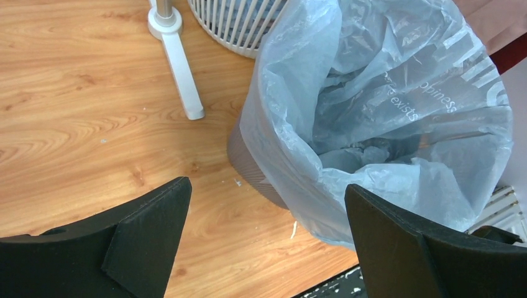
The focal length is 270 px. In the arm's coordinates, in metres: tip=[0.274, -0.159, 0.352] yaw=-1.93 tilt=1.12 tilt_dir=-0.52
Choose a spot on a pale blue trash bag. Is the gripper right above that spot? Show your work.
Pale blue trash bag: pixel (398, 93)
Where the gripper would land: (209, 203)
Error right in the picture ~ 0.189 m
Error up in the picture ~ 0.126 m
Picture right, in the arm's axes = (cos(yaw), sin(yaw)) = (cos(-1.93), sin(-1.93)) = (-0.352, -0.936)
Picture up, in the arm's axes = (-sin(yaw), cos(yaw)) = (0.936, -0.352)
Move = error right * picture right + error up * picture up = 0.189 * (-0.352, -0.936) + 0.126 * (0.936, -0.352) = (0.051, -0.221) m
Target = tip + move = (0.274, -0.159) + (0.051, -0.221) = (0.325, -0.380) m
Length of the move = sqrt(0.051**2 + (-0.221)**2) = 0.227 m
Lined up (within 0.02 m)? 0.227 >= 0.02, so no
